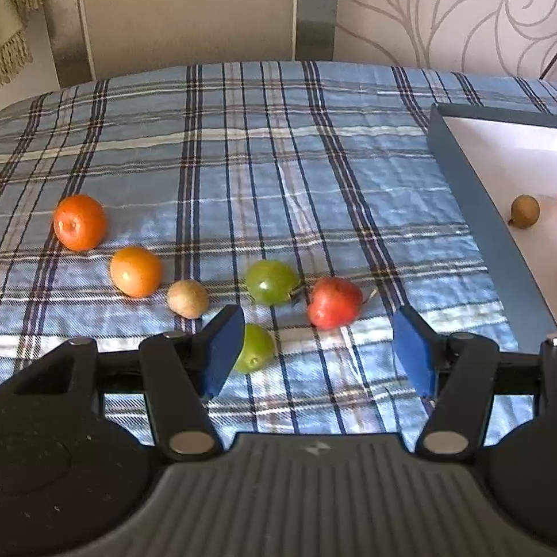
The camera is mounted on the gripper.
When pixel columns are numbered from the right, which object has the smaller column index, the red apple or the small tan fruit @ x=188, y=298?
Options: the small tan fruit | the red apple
the red apple
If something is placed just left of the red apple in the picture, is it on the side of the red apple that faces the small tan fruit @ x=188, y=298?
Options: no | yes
yes
